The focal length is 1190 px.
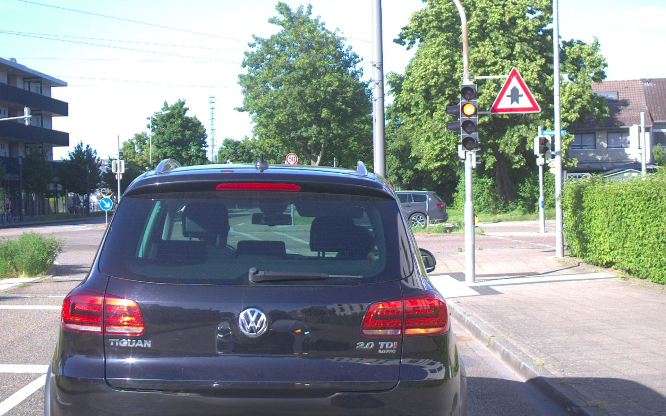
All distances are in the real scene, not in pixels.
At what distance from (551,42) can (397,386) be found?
155ft

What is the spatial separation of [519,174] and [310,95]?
17.7 meters

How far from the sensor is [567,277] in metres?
19.9

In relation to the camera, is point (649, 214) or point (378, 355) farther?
point (649, 214)

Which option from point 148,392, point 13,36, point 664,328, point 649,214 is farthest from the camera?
point 13,36

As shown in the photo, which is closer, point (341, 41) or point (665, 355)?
point (665, 355)

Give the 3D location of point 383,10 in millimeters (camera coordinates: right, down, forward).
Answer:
(2293, -8358, 51608)

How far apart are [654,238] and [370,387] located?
544 inches

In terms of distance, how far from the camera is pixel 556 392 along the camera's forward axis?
8954mm

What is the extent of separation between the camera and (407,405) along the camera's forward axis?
4.62 metres

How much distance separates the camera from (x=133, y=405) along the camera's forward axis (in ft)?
15.6

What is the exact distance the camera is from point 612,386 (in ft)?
29.3

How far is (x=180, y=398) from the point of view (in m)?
4.62

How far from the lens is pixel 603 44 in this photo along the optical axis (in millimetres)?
50936

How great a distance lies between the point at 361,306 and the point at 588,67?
48.7m

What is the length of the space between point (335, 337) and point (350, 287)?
212 millimetres

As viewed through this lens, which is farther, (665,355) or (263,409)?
(665,355)

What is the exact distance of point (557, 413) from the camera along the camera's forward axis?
8535 mm

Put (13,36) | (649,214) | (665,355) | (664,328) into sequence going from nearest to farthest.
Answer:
(665,355), (664,328), (649,214), (13,36)

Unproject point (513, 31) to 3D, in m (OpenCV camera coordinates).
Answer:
(7.59, -7.13, 49.46)

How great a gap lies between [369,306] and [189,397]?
810mm

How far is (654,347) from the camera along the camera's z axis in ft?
35.8

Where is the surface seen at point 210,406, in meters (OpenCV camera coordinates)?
(-0.47, 0.78, 4.61)
